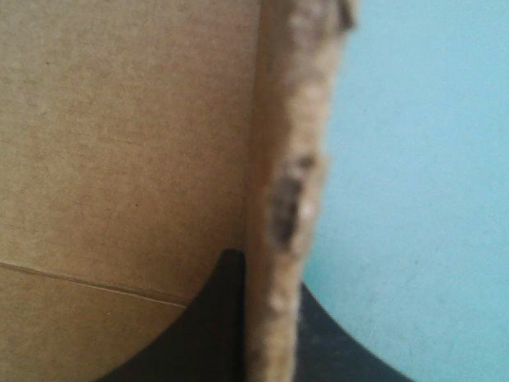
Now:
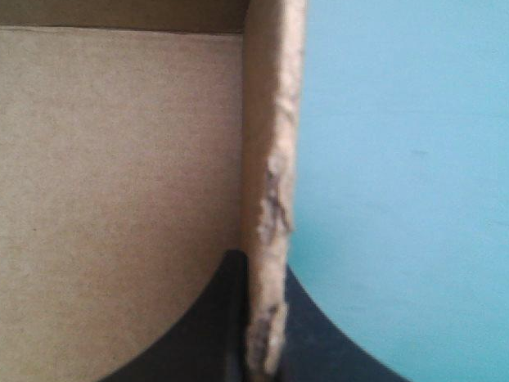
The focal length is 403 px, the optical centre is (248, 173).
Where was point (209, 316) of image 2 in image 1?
on the gripper
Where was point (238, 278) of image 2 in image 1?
on the gripper
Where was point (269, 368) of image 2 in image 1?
on the gripper
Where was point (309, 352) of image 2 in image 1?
on the gripper
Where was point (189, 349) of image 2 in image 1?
on the gripper
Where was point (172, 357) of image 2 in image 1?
on the gripper
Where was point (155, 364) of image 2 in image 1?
on the gripper
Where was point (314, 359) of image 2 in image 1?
on the gripper
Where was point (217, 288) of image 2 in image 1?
on the gripper
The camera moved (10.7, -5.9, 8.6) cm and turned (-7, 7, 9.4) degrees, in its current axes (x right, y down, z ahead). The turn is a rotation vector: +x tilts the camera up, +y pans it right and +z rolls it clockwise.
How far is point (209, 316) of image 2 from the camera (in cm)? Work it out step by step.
Same point in image 1: it moves with the camera, so can't triangulate
Depth by eye ≈ 8.2 cm
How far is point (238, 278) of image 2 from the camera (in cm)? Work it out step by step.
Same point in image 1: it moves with the camera, so can't triangulate
Depth by eye ≈ 9.9 cm
